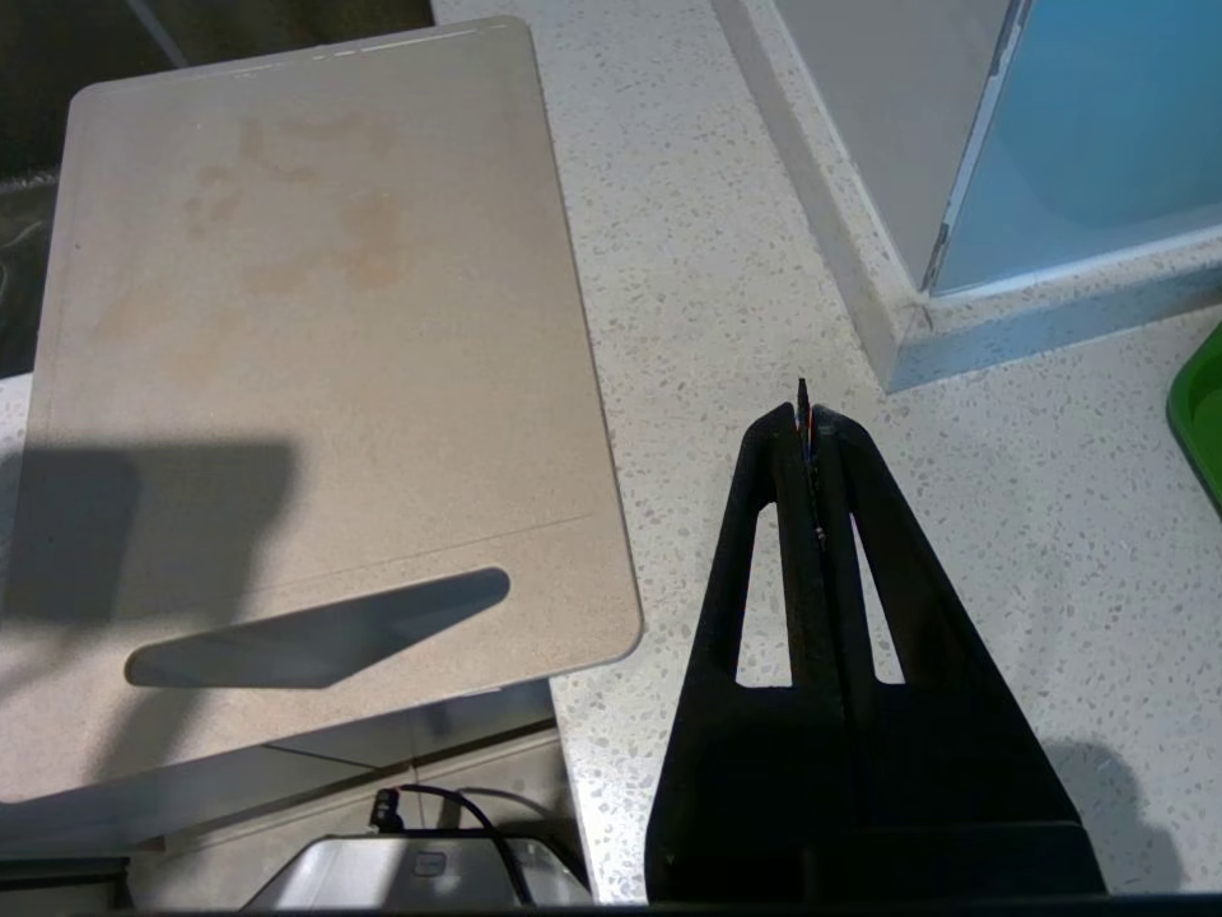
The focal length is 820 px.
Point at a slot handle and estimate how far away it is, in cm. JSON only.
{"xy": [321, 631], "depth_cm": 31.5}
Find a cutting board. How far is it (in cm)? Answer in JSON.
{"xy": [294, 357], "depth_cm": 36.5}
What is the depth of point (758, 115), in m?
0.440
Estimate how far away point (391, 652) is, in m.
0.314
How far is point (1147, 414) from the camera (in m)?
0.362
